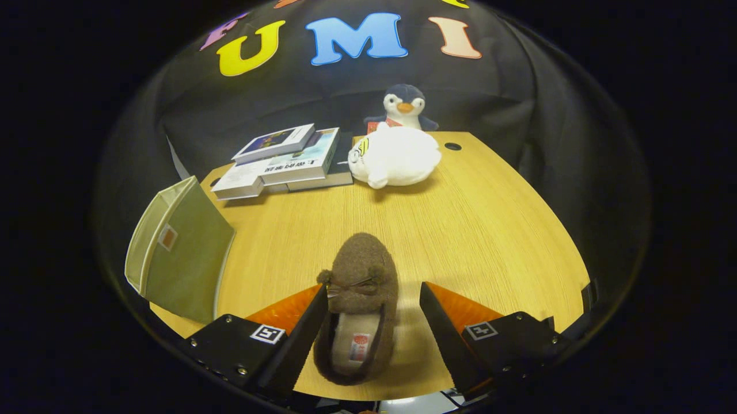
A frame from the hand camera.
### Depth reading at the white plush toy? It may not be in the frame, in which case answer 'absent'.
332 mm

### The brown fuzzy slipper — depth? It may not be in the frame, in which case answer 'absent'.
168 mm

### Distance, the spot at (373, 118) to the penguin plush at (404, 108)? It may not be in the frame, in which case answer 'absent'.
100 mm

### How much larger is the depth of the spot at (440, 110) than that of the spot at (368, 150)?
198 mm

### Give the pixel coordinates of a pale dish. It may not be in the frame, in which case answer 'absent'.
absent

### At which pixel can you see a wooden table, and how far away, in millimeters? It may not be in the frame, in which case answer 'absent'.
(472, 229), 302 mm

